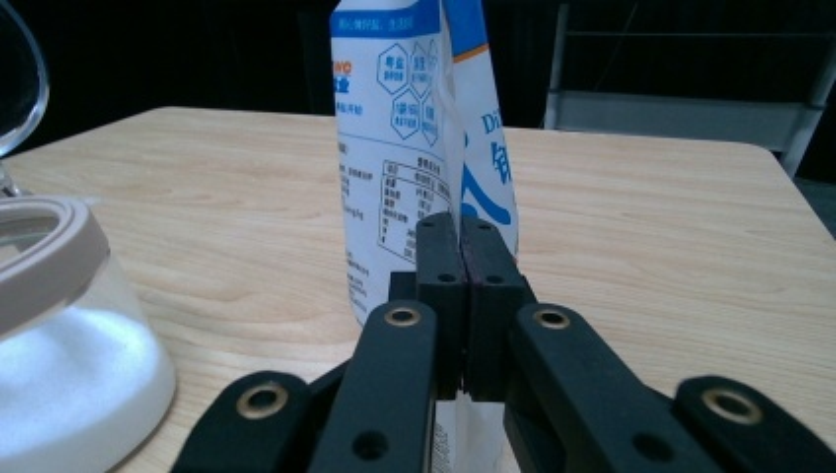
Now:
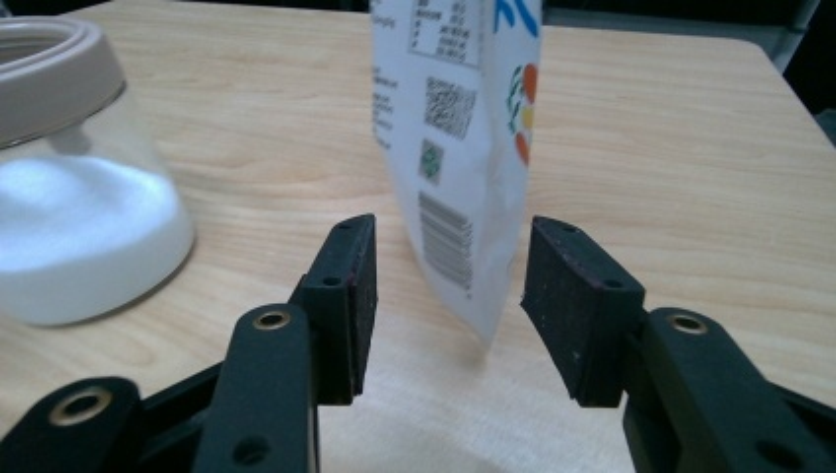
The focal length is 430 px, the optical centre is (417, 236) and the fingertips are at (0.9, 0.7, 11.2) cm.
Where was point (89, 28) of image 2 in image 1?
[77, 209]
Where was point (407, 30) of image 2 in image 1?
[376, 225]
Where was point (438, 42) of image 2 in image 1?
[405, 244]
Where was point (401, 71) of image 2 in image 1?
[371, 261]
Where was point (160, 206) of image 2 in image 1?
[138, 368]
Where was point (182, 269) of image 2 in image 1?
[155, 434]
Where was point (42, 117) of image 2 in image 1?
[31, 308]
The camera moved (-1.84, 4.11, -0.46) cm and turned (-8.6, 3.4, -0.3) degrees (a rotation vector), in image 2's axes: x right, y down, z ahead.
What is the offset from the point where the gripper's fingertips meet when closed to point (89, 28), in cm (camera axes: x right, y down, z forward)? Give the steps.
In image 1: (77, 209)
Lens distortion: small
Without the rotation = (77, 209) rotated by (8.6, -3.4, 0.3) degrees = (25, 138)
Parallax in y = 138 - 28 = 110 px
Pixels from centre = 138 - 236 = -98 px
Depth = (focal length × move down - pixels from centre × move ahead) / parallax = (430 × 4.11 - (-98) × (-0.46)) / 110 = (1767.3 - 45.08) / 110 = 1722.22 / 110 = 15.7 cm
Right of the camera = (x - centre x) × depth / focal length = (89 - 417) × 15.7 / 430 = -12.0 cm
Down from the camera = (y - centre y) × depth / focal length = (28 - 236) × 15.7 / 430 = -7.6 cm
Offset = (right, down, depth) - fingertips = (-12.0, -7.6, 15.7) - (0.9, 0.7, 11.2) = (-12.9, -8.3, 4.5) cm
If I closed now, would that point be between the fingertips? no
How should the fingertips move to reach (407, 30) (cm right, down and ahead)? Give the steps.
In image 1: (376, 225)
Lens distortion: small
Without the rotation = (376, 225) rotated by (8.6, -3.4, 0.3) degrees = (349, 159)
Parallax in y = 159 - 30 = 129 px
Pixels from centre = 159 - 236 = -77 px
Depth = (focal length × move down - pixels from centre × move ahead) / parallax = (430 × 4.11 - (-77) × (-0.46)) / 129 = (1767.3 - 35.42) / 129 = 1731.88 / 129 = 13.4 cm
Right of the camera = (x - centre x) × depth / focal length = (407 - 417) × 13.4 / 430 = -0.3 cm
Down from the camera = (y - centre y) × depth / focal length = (30 - 236) × 13.4 / 430 = -6.4 cm
Offset = (right, down, depth) - fingertips = (-0.3, -6.4, 13.4) - (0.9, 0.7, 11.2) = (-1.2, -7.1, 2.2) cm
If I closed now, would that point be between the fingertips? no
